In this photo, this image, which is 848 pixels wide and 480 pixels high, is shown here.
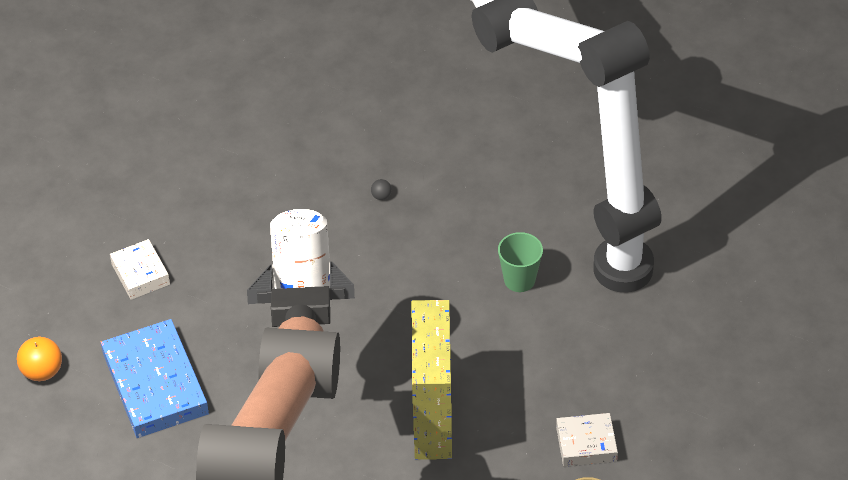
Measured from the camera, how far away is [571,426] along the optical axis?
3.59 m

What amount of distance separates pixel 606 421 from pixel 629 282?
28.3 centimetres

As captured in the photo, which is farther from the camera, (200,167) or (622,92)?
(200,167)

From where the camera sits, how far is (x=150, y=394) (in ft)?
11.91

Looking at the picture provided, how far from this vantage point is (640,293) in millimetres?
3789

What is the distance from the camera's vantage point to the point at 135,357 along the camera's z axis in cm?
367.9

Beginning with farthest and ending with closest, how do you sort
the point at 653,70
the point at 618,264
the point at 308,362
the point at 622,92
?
the point at 653,70, the point at 618,264, the point at 622,92, the point at 308,362

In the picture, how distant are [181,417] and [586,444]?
644 millimetres

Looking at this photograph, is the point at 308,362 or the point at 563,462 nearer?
the point at 308,362

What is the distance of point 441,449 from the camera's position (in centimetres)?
356.2

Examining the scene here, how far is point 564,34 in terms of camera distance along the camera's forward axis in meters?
3.52

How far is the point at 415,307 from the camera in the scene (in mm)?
3522

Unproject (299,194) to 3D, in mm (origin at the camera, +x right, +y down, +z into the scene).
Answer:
(-215, -79, 3942)

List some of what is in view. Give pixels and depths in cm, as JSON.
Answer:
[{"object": "box", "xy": [586, 439], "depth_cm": 357.0}, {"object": "ball", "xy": [381, 189], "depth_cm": 390.3}]

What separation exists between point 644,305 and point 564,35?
0.51m

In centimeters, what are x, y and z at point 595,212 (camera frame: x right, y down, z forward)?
(28.0, -4.5, 371.4)

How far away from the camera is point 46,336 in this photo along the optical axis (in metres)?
3.75

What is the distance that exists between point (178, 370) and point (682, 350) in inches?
32.19
